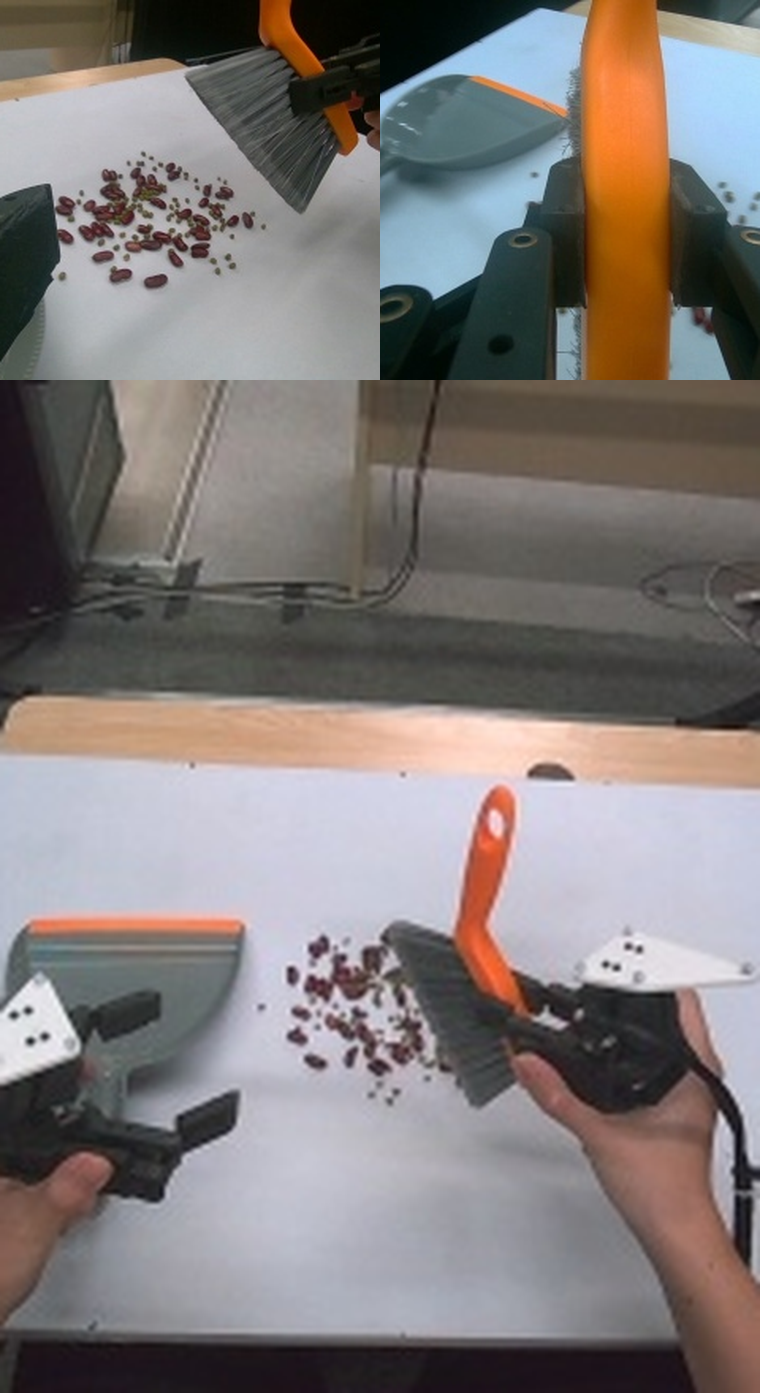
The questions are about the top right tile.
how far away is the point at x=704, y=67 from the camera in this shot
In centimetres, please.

approx. 35.9 cm

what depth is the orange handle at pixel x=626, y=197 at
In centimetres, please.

approx. 7.8 cm

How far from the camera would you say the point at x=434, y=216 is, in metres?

approx. 0.292 m

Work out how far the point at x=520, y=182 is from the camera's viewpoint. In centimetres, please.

approx. 29.7 cm

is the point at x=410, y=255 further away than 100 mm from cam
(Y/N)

Y

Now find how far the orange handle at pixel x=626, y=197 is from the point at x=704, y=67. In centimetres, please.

approx. 33.7 cm

